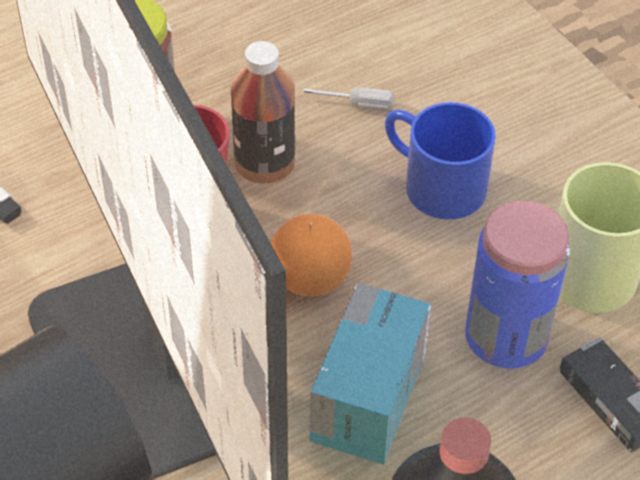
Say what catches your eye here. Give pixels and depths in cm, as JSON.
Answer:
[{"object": "screwdriver", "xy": [364, 97], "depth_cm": 146.1}, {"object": "bottle", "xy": [263, 117], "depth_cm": 133.8}]

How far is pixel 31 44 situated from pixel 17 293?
0.744 ft

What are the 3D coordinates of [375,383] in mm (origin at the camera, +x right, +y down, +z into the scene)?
(45, 117, 1174)

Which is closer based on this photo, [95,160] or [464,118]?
[95,160]

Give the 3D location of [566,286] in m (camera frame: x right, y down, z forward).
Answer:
(0.223, 0.042, 1.307)

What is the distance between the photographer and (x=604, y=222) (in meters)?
1.34

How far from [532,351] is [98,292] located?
0.39 m

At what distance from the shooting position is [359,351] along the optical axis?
119.4 cm

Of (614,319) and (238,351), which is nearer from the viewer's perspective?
(238,351)

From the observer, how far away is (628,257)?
125.8 cm

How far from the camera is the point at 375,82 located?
1499 mm

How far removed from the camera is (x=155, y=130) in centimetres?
89.2

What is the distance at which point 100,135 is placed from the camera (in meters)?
1.10

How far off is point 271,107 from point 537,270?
311mm

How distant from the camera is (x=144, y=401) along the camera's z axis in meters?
1.24

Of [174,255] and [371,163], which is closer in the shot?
[174,255]

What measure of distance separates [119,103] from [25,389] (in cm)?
37.0

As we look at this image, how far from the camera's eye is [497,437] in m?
1.23
